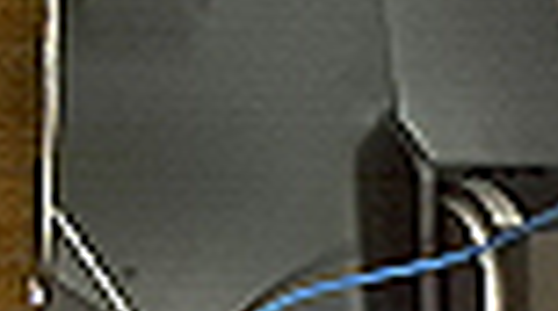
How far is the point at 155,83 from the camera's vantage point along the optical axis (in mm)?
421

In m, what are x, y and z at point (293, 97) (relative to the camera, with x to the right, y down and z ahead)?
(0.010, -0.039, 0.438)

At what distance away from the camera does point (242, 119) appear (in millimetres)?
428

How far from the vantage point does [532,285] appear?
1.106ft

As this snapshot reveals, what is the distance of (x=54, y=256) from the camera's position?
0.40 m

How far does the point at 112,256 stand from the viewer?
0.40 metres

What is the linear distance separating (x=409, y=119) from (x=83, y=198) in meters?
0.23

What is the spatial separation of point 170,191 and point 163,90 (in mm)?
65

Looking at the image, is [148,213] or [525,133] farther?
[525,133]

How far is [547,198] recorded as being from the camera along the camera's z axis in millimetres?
377

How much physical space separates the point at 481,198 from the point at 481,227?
0.02m

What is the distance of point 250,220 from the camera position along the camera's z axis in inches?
16.37

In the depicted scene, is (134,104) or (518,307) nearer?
(518,307)

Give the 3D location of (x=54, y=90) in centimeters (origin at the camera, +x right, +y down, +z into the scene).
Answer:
(-13.7, -4.0, 40.5)

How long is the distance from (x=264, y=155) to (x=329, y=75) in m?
0.07

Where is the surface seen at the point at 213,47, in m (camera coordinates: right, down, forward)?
(-0.043, -0.072, 0.433)

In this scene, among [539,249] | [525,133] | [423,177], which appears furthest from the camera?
[525,133]

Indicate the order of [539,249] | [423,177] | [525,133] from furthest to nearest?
[525,133]
[423,177]
[539,249]

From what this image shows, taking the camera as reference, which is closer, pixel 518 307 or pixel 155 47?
pixel 518 307

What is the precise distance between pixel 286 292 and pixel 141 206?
10.4 centimetres

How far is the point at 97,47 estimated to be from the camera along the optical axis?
41.7cm

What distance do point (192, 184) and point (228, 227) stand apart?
0.116 feet

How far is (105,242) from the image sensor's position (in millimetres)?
399
